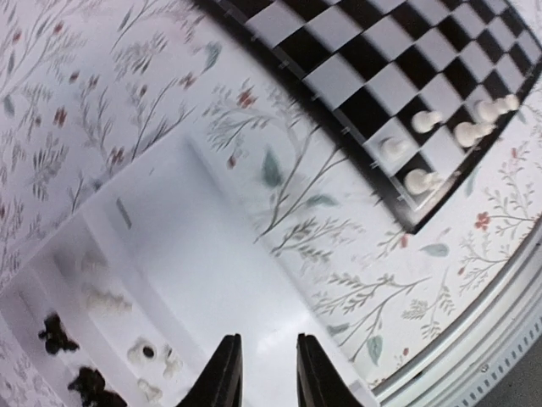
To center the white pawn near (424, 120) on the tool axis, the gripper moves 12 centimeters to the right and 6 centimeters up.
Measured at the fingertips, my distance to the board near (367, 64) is 20 centimeters.
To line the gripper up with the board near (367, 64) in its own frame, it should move 7 centimeters to the right and 10 centimeters up.
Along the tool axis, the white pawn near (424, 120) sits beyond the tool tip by 14 centimeters.
